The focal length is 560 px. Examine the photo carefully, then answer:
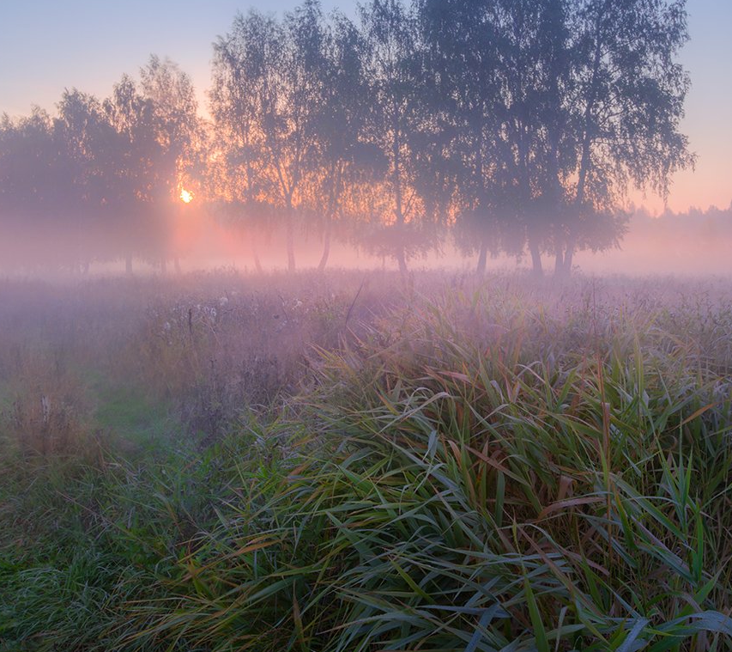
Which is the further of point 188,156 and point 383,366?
point 188,156

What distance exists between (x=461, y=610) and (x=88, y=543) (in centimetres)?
288

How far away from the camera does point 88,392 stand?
6747mm

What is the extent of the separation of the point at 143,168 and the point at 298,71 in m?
13.4

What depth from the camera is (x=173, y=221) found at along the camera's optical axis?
3740 centimetres

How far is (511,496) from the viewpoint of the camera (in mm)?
2196

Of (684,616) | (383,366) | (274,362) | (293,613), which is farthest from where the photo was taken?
(274,362)

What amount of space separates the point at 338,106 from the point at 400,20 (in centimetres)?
405

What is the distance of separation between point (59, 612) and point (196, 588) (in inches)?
42.7

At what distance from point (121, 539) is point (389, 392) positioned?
191 cm

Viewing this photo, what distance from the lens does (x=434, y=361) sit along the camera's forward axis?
303 centimetres

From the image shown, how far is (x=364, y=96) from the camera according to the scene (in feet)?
76.1

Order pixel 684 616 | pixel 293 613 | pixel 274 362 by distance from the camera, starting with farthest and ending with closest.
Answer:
pixel 274 362
pixel 293 613
pixel 684 616

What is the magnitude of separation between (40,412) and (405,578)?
4271 mm

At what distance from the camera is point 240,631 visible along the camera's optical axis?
230cm

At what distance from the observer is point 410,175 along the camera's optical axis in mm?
21681

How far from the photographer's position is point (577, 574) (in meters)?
1.80

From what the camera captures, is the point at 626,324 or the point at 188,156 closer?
the point at 626,324

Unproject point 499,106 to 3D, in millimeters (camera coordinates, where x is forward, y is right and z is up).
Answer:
(18284, 4483, 7225)

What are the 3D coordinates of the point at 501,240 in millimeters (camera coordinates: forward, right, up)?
(19535, 4889, 3026)

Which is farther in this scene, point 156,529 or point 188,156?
point 188,156

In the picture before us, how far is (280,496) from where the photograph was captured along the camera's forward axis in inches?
97.3

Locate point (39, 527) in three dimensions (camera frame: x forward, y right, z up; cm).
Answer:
(401, -217, -137)
